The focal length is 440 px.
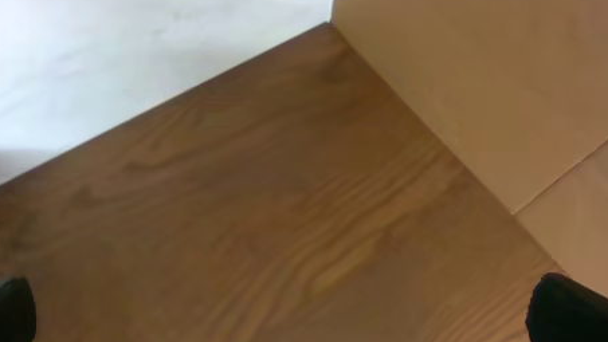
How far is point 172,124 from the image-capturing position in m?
0.63

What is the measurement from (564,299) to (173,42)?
565mm

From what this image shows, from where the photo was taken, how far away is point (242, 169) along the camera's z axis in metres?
0.60

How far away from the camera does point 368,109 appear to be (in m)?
0.65

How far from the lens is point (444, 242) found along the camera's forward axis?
56.7cm

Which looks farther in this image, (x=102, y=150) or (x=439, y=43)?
(x=102, y=150)

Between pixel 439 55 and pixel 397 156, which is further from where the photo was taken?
pixel 397 156

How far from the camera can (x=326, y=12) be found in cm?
71.1

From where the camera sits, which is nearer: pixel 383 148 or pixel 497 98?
pixel 497 98

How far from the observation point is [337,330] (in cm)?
51.5

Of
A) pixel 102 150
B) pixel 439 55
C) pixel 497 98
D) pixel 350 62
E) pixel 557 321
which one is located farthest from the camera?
pixel 350 62

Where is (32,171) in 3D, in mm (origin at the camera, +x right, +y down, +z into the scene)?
(-377, 0, 590)

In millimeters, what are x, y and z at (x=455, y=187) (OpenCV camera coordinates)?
(207, 22, 603)

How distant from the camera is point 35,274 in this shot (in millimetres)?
530

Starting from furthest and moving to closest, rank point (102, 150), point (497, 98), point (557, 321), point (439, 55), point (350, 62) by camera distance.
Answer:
point (350, 62) > point (102, 150) > point (439, 55) > point (497, 98) > point (557, 321)

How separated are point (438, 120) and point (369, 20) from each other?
0.575 ft

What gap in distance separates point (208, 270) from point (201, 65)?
11.70 inches

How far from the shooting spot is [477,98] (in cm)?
53.3

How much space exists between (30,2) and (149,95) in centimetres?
21.9

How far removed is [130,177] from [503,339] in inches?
20.16

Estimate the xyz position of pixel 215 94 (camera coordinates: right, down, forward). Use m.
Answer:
(-0.135, -0.117, 0.655)

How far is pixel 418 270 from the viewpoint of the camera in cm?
55.0

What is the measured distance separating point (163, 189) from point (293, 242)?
0.19 m
